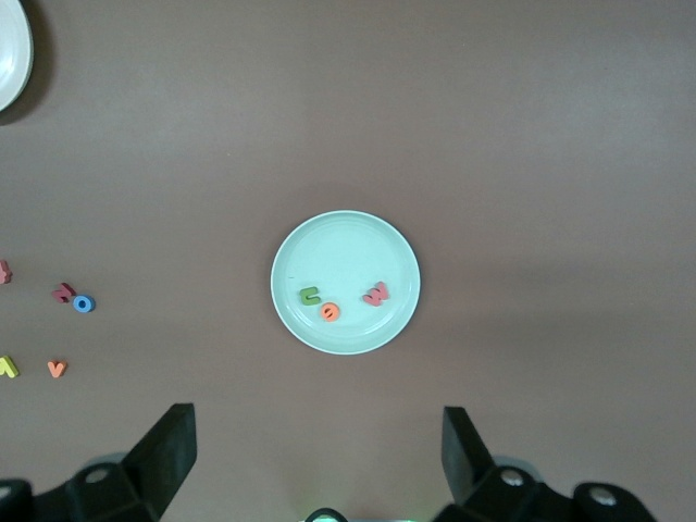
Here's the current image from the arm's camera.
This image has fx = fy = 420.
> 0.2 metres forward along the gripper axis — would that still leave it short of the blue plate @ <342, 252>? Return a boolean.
True
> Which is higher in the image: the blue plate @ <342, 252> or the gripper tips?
The blue plate @ <342, 252>
